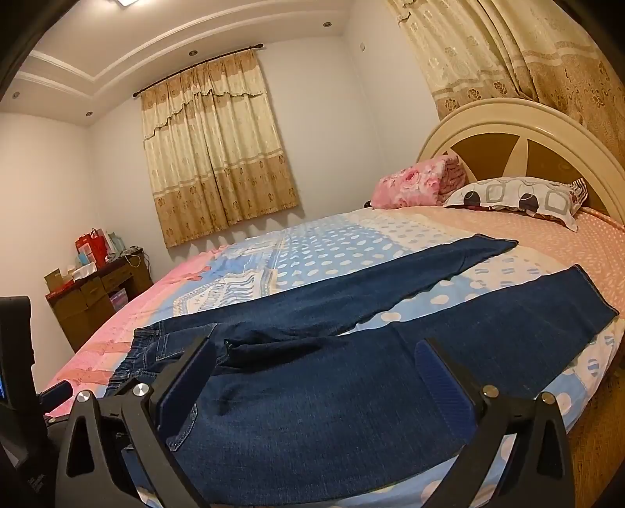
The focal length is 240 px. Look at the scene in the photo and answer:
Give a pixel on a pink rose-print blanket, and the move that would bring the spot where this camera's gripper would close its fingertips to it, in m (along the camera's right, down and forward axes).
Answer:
(410, 184), offset (0.537, -0.512, 1.081)

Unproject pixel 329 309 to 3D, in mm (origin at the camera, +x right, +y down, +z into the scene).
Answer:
(25, 71, 418)

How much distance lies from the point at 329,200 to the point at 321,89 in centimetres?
127.6

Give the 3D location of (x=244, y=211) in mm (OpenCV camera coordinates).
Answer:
(-702, -573, 2277)

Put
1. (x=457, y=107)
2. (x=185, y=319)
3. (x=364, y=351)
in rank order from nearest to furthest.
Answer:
(x=364, y=351), (x=185, y=319), (x=457, y=107)

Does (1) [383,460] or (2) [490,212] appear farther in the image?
(2) [490,212]

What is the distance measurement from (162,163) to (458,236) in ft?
8.746

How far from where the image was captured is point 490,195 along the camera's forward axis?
708 millimetres

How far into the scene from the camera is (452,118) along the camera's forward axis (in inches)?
42.81

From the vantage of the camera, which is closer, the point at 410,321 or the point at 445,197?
the point at 410,321

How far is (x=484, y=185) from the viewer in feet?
2.424

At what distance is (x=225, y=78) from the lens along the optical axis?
182.3cm

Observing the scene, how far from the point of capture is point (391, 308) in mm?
373

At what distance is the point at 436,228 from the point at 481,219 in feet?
0.587

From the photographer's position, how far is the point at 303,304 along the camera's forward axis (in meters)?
0.464

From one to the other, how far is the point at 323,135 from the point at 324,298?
89.25 inches

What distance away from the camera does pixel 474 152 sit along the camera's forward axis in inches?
41.07

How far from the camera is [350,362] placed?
28.4 centimetres
